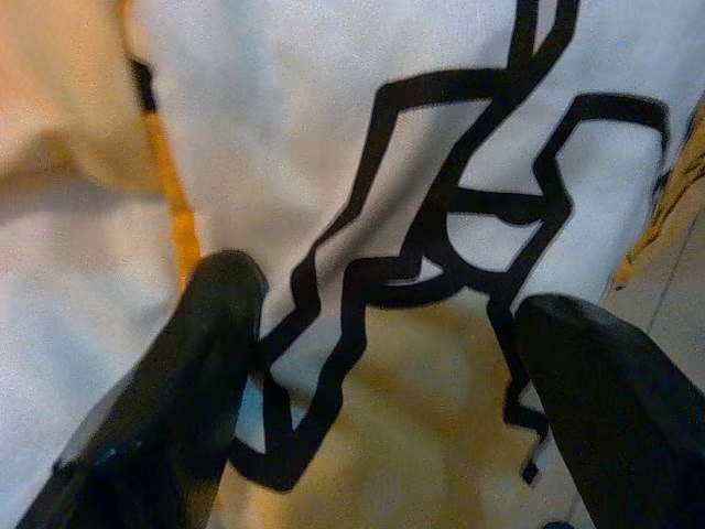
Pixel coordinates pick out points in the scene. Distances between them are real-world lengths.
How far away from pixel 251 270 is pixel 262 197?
1.6 centimetres

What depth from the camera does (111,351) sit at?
9.8cm

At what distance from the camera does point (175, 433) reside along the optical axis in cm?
6.1

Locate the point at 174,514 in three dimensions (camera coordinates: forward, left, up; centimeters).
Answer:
(6.3, 2.6, -3.5)

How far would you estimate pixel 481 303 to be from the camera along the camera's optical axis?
3.94 inches

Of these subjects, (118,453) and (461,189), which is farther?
(461,189)

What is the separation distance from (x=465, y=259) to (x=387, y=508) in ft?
0.199

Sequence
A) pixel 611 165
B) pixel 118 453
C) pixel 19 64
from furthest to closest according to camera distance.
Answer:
pixel 611 165
pixel 19 64
pixel 118 453

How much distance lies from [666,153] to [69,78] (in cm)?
13.3

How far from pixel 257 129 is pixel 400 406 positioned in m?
0.067

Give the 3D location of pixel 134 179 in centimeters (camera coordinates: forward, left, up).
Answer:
(9.5, 4.7, 1.8)

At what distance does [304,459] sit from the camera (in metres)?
0.101

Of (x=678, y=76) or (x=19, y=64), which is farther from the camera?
(x=678, y=76)

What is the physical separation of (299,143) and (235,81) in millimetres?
16

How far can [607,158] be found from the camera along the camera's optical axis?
0.100m

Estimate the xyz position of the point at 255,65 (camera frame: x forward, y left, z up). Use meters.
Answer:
(0.081, 0.018, 0.036)

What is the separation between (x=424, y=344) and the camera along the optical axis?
99mm

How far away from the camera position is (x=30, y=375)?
9.4cm

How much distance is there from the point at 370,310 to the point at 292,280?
0.70 inches

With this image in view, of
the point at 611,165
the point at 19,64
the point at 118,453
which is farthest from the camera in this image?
the point at 611,165

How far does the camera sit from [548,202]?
0.098m

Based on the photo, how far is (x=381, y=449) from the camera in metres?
0.102
